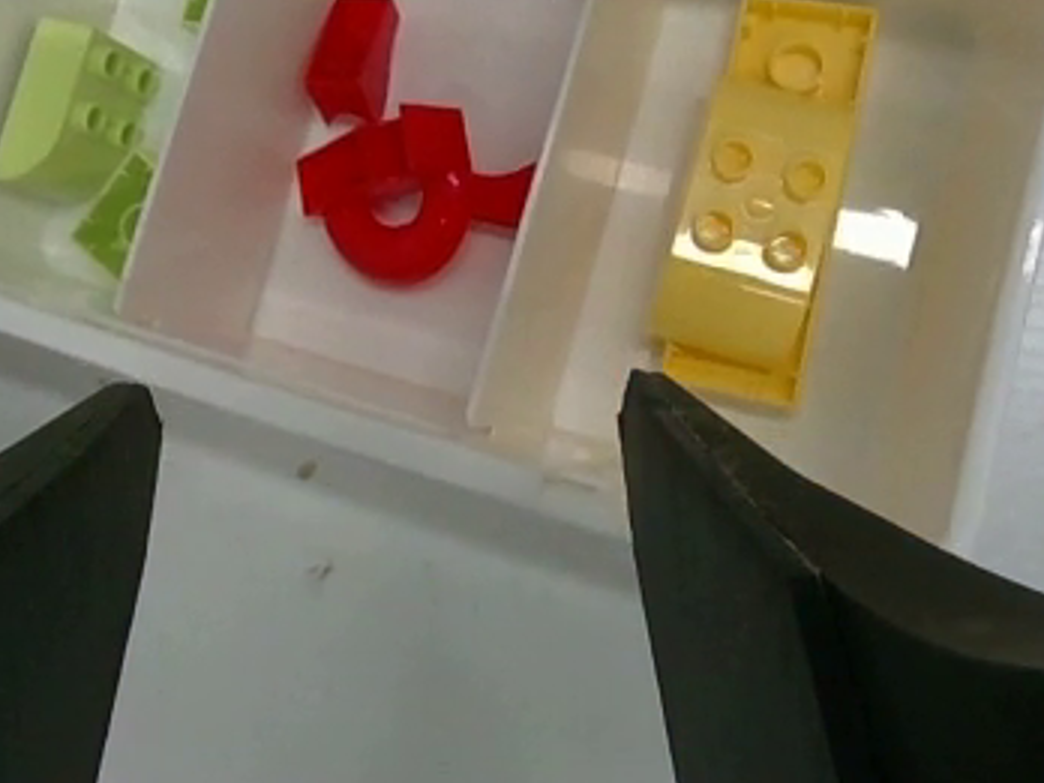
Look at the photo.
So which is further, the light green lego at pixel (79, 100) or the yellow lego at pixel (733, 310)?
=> The light green lego
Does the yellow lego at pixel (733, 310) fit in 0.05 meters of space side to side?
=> Yes
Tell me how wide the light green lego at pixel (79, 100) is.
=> Around 0.037 meters
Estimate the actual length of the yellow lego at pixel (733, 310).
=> Around 0.096 meters
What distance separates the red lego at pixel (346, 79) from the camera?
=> Around 0.307 meters
